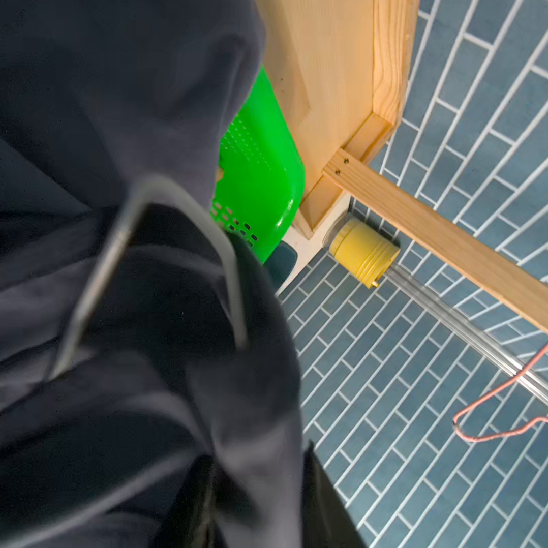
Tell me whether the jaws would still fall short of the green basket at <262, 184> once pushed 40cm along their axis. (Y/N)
N
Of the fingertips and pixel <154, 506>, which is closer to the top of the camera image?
the fingertips
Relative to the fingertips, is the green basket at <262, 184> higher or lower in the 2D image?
higher
